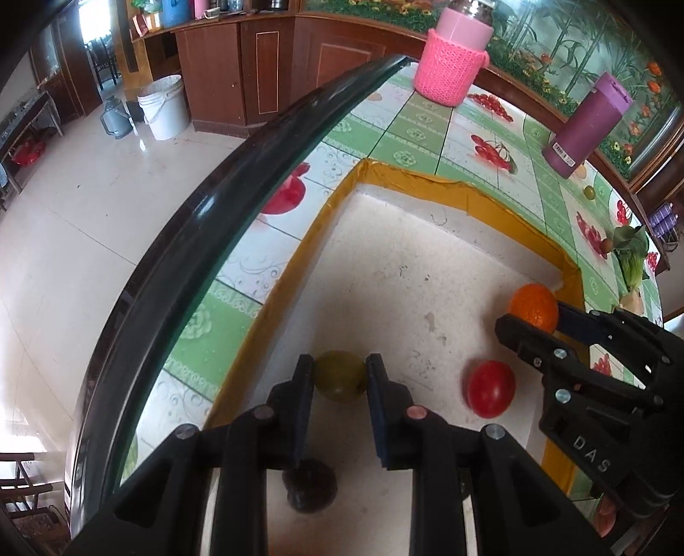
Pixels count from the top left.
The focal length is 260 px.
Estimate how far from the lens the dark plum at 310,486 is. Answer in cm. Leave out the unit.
9.1
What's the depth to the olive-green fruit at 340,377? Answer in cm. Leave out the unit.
10.6
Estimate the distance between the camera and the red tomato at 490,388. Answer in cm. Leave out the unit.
11.5
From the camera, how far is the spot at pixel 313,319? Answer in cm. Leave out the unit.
13.8
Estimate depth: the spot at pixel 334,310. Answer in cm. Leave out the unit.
14.2
